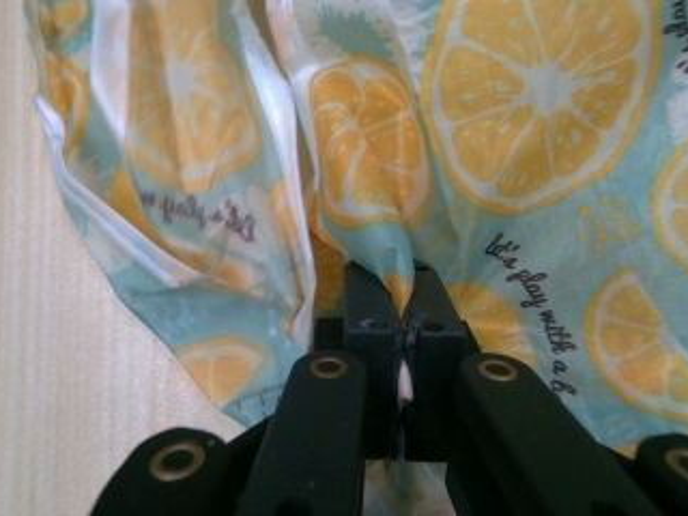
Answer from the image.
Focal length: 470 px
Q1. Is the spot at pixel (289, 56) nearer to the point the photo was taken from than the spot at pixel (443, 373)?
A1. no

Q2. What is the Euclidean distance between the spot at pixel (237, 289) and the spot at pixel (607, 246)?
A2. ~87 millimeters

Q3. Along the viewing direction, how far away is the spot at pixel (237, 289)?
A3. ~109 millimeters

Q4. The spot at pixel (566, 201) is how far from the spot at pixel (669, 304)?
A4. ~32 millimeters

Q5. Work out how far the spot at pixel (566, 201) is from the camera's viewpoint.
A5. ~113 millimeters

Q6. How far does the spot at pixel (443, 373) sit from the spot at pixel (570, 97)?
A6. ~81 millimeters

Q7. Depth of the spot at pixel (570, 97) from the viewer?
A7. ~115 millimeters

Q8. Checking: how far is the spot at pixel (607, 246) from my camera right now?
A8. ~109 millimeters

